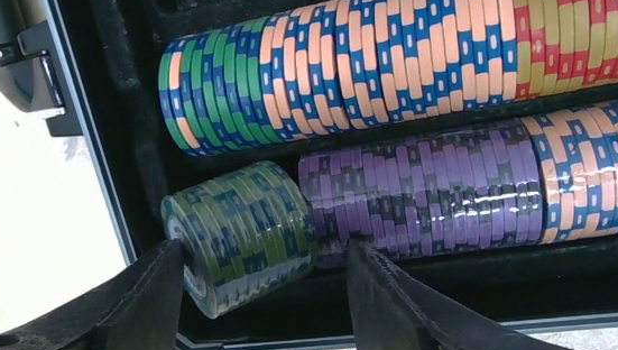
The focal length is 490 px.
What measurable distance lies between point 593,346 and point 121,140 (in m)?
0.20

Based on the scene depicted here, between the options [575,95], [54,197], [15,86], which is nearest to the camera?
[575,95]

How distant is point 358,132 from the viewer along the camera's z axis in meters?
0.16

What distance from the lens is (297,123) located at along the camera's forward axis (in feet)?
0.48

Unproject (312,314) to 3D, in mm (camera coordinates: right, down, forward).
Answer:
(1, 47, 163)

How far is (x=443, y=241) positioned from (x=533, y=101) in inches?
1.96

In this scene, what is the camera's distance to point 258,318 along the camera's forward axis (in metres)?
0.17

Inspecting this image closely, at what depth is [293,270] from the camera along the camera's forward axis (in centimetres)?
14.6

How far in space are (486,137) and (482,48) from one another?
0.03 meters

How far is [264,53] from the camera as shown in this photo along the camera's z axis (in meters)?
0.14

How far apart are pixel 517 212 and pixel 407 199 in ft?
0.10

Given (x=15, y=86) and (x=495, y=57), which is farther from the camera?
(x=15, y=86)

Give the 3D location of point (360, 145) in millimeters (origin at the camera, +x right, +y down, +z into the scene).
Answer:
(16, -9, 160)

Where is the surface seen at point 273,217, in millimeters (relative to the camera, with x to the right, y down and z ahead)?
(-11, 12, 140)

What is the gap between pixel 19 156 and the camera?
0.20m

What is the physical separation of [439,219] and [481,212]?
12 millimetres

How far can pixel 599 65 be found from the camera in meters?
0.13

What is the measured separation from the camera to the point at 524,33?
0.418ft

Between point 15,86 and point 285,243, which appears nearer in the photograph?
point 285,243

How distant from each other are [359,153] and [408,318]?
0.07m

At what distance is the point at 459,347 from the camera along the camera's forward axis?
0.235 ft

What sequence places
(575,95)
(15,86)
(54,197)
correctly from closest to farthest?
(575,95)
(15,86)
(54,197)
